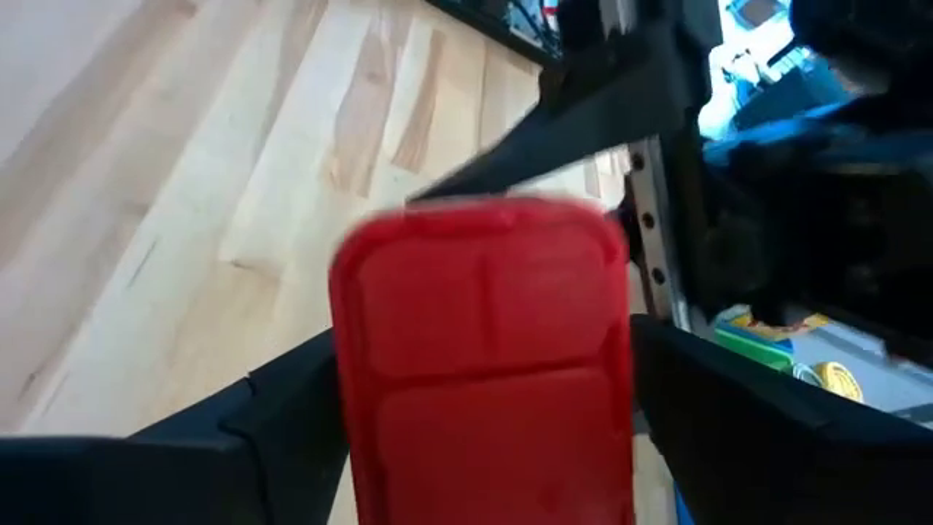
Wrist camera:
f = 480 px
From the fingertips, the distance to the yellow cap @ (840, 374) comes to 0.434 m.
